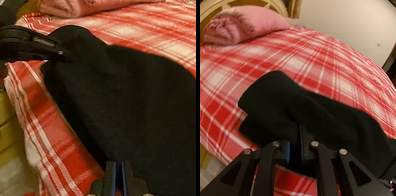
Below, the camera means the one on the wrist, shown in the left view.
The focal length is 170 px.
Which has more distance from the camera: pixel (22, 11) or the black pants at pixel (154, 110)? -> pixel (22, 11)
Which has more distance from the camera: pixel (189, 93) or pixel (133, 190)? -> pixel (189, 93)
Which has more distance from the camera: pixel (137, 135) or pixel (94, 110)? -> pixel (94, 110)
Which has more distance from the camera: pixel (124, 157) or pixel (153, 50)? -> pixel (153, 50)
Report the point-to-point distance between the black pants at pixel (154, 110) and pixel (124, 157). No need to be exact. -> 61 mm
